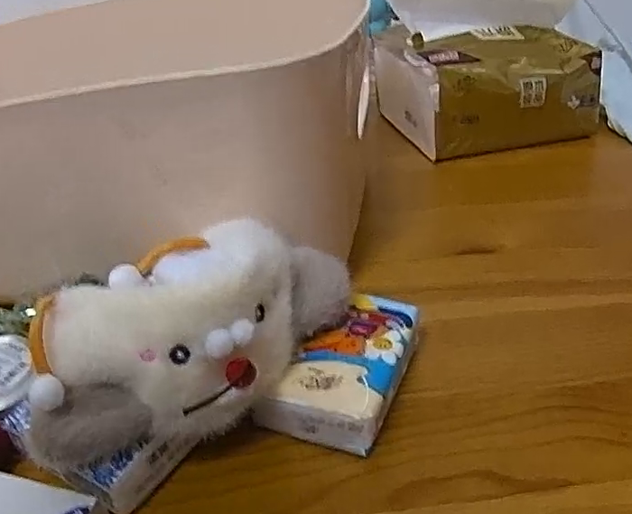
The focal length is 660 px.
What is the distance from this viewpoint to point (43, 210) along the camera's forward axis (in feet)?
0.898

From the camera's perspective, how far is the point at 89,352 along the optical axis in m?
0.204

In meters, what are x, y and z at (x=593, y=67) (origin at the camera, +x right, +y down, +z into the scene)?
(0.185, -0.132, 0.414)

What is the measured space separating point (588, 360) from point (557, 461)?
0.190ft

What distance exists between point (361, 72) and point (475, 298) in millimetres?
115

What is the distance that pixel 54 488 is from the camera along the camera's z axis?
21.0cm

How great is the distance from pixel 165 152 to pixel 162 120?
0.044ft

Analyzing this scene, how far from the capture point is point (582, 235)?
345 millimetres

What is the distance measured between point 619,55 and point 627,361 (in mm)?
417

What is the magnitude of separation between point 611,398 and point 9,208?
0.264 m

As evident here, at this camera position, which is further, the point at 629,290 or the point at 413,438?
the point at 629,290

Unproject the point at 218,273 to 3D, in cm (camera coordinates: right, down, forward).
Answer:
(-3.1, 0.5, 21.2)

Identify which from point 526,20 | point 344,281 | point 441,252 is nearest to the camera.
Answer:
point 344,281

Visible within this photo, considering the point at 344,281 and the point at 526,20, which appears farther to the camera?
the point at 526,20

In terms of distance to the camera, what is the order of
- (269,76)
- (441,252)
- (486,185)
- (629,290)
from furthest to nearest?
1. (486,185)
2. (441,252)
3. (629,290)
4. (269,76)

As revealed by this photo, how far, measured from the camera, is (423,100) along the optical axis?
0.411 m

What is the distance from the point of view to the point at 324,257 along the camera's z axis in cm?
25.7

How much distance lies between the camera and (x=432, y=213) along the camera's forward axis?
0.371 metres

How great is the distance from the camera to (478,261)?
0.329 meters

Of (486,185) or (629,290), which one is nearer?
(629,290)

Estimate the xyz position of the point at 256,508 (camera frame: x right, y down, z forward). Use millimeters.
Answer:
(-19, 85, 217)

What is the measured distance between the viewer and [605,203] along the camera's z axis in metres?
0.372

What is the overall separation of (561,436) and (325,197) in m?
0.133
